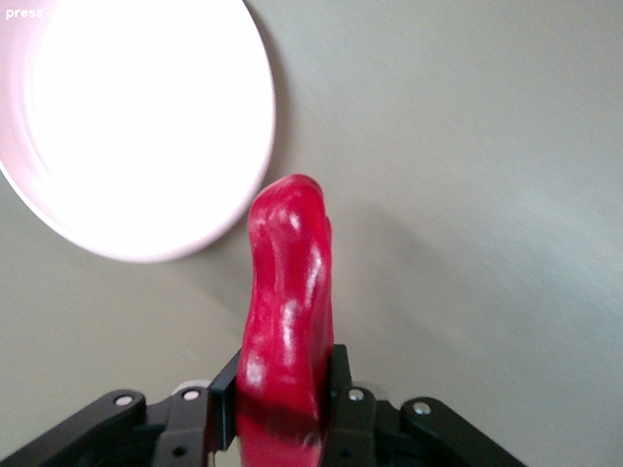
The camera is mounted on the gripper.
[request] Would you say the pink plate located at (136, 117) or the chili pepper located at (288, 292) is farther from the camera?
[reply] For the pink plate located at (136, 117) versus the chili pepper located at (288, 292), the deeper object is the pink plate.
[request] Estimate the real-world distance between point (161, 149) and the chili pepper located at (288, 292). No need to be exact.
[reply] The distance of point (161, 149) from the chili pepper located at (288, 292) is about 19 centimetres.
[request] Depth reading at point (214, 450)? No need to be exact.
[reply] The estimated depth of point (214, 450) from the camera is 9 centimetres.
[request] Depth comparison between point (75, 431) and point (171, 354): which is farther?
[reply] Comparing point (171, 354) and point (75, 431), the more distant object is point (171, 354).
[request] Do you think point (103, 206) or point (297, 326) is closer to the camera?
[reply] When point (103, 206) and point (297, 326) are compared by distance to the camera, the closer is point (297, 326).
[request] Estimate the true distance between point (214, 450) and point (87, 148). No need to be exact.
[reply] The distance separating point (214, 450) and point (87, 148) is roughly 25 centimetres.
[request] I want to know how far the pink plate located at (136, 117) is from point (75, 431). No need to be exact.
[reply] The vector from the pink plate located at (136, 117) to point (75, 431) has a length of 21 centimetres.
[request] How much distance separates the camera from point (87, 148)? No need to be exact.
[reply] The z-distance from the camera to point (87, 148) is 26 centimetres.
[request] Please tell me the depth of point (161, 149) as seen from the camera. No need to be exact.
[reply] In camera coordinates, point (161, 149) has a depth of 25 centimetres.
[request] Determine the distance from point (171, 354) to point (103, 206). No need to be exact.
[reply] The distance from point (171, 354) to point (103, 206) is 13 centimetres.
